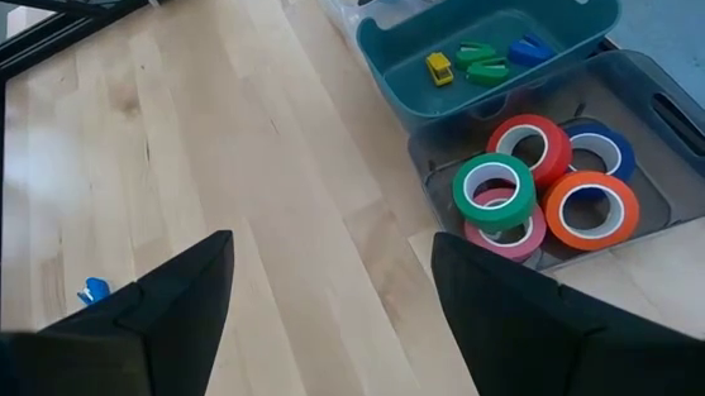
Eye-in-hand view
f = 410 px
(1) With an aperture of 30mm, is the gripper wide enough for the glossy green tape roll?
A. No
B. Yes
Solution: A. No
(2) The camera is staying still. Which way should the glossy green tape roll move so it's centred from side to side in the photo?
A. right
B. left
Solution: B. left
